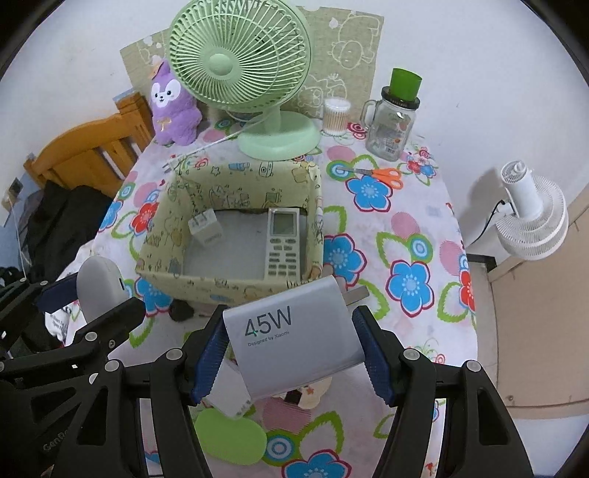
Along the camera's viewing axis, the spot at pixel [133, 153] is 0.558 m out.
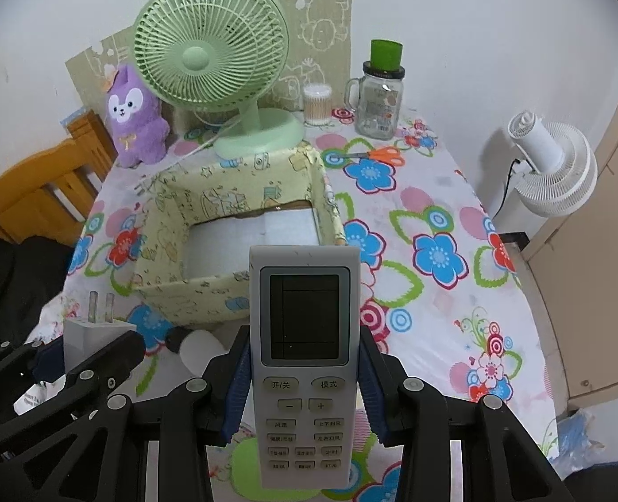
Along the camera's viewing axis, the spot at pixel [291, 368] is 0.100 m out.
